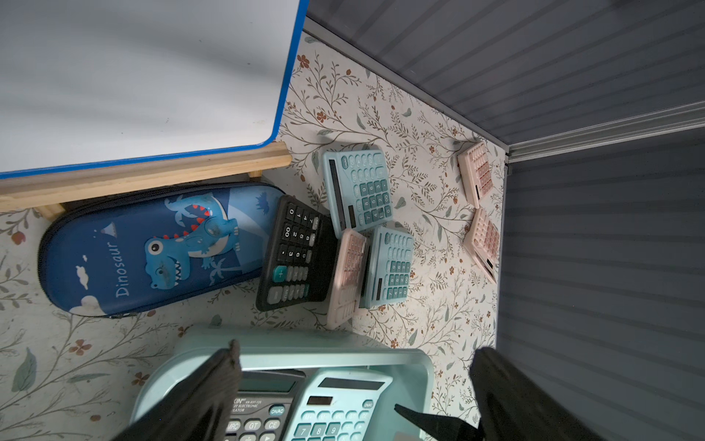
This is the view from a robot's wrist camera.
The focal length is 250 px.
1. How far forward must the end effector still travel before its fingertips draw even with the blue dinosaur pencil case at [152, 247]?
Around 14.1 cm
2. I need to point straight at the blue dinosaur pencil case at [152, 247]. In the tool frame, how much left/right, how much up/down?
Left by 19.3 cm, down by 4.2 cm
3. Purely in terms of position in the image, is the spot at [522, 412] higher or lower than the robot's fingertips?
Lower
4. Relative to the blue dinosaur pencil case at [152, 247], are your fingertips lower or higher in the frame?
Lower
